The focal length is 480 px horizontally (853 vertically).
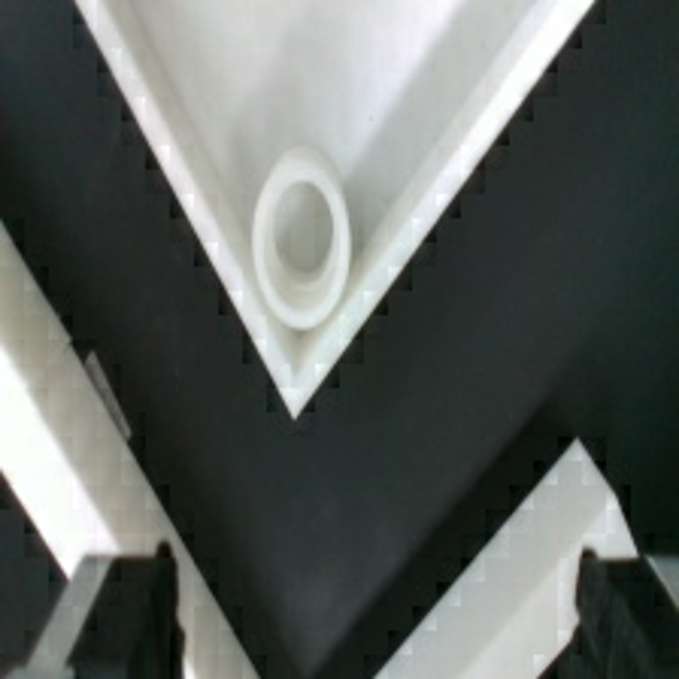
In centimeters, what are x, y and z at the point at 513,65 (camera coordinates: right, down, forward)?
(5.3, -4.8, 15.1)

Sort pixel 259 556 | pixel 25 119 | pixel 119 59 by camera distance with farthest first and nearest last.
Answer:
pixel 259 556
pixel 25 119
pixel 119 59

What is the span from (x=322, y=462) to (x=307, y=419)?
13 mm

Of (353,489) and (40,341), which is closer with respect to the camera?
(40,341)

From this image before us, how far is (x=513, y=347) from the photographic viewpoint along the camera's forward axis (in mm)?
197

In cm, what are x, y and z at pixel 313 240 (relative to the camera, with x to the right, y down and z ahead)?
(-1.2, -2.1, 18.7)

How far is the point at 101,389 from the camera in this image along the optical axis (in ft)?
0.637

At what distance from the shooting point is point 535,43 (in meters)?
0.147

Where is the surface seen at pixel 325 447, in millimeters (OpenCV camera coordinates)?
(-8, 27, 202)

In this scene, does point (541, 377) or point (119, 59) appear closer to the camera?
point (119, 59)

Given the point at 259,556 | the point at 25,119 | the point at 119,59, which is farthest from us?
the point at 259,556

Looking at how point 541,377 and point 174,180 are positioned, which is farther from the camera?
point 541,377

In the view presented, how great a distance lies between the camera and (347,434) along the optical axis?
0.201m

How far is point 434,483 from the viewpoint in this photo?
0.677ft

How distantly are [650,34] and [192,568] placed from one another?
0.210 m

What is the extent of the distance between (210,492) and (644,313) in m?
0.185

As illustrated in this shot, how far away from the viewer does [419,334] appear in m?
0.195

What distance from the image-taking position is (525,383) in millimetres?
200

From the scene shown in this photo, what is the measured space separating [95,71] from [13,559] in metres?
0.123

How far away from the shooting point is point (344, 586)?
0.214 m

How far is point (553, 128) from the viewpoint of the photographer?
0.598ft

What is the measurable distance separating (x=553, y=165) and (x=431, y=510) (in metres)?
0.093

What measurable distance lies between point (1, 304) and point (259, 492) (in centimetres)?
10.1
